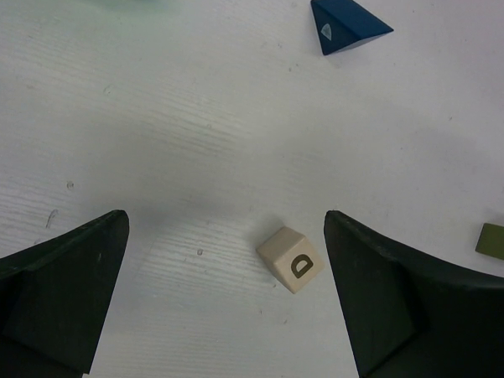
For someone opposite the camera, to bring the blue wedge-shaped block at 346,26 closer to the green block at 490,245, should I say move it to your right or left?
left
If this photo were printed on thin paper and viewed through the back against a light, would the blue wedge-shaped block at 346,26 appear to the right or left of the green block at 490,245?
right
